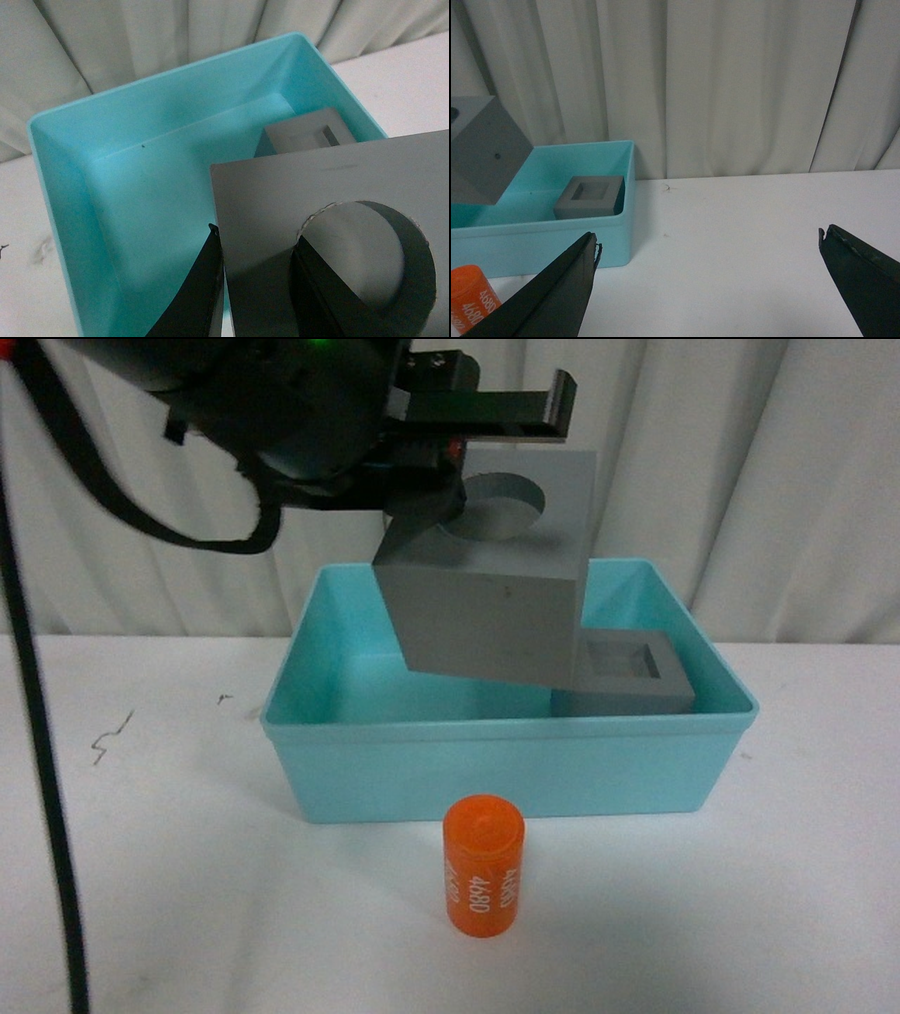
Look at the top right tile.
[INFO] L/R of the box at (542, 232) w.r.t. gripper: left
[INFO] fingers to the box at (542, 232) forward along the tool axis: 19.5 cm
